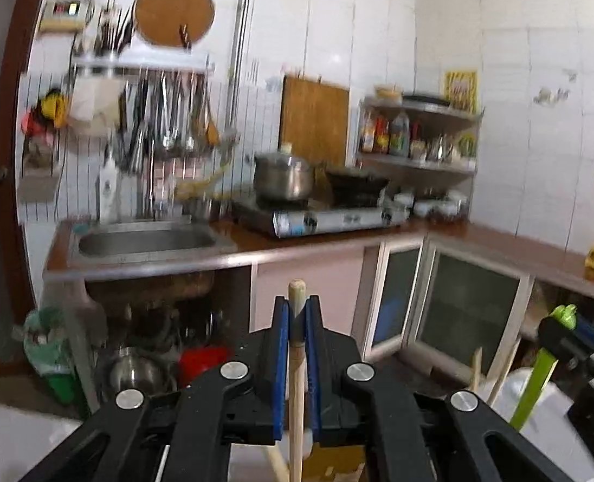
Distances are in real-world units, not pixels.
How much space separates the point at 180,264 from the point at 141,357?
0.480 metres

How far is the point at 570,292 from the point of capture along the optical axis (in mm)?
1209

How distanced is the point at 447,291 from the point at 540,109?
1.149 meters

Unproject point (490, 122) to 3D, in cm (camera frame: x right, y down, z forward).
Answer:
(115.2, -68.8, 165.8)

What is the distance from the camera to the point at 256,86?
1.442 meters

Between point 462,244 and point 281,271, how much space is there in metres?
0.819

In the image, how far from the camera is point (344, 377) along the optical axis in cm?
7.8

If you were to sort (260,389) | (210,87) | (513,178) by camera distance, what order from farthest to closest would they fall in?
(513,178), (210,87), (260,389)

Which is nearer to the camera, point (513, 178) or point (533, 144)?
point (533, 144)

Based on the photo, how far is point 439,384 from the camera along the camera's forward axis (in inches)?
58.27

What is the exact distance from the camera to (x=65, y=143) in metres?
1.040

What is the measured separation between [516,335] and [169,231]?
1.441 m

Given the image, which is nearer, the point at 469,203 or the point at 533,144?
the point at 533,144

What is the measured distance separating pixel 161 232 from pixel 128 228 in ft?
0.430

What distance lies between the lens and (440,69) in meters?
1.867

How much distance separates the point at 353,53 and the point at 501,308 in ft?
5.125

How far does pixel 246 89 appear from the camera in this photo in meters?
1.418

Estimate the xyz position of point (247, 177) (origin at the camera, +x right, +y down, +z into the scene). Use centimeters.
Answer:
(-22.8, -29.2, 152.7)

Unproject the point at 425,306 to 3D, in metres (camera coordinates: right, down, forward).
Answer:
(0.638, 0.332, 1.562)

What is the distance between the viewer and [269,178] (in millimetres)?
1225

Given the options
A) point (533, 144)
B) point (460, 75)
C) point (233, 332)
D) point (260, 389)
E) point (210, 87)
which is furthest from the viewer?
point (460, 75)

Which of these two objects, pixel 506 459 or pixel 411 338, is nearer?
pixel 506 459

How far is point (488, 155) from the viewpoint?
1.708m
